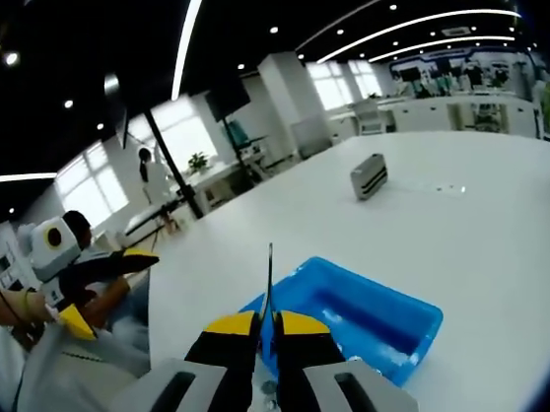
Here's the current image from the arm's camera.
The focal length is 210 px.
When the surface at (319, 108) and the surface at (284, 161) are compared by distance to the camera, the closer is the surface at (319, 108).
The depth of the surface at (357, 84) minus the depth of the surface at (423, 120) comes out to 3.25 m.
A straight line from the surface at (423, 120) to the surface at (197, 157) would be 3.14 m long.
